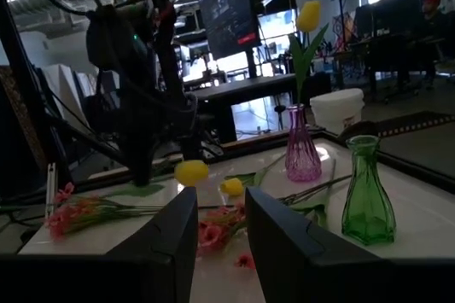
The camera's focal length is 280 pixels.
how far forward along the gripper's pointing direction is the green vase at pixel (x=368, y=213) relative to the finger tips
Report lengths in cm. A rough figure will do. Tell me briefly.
Roughly 20 cm ahead of the tips.

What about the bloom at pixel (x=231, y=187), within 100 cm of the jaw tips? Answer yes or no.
Yes

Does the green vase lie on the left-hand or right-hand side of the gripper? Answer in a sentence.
I'm going with right.

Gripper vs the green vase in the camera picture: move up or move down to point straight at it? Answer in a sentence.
Shift down.

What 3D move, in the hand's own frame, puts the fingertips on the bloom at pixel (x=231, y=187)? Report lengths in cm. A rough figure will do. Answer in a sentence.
You'd move 6 cm to the right, 20 cm down and 39 cm forward.

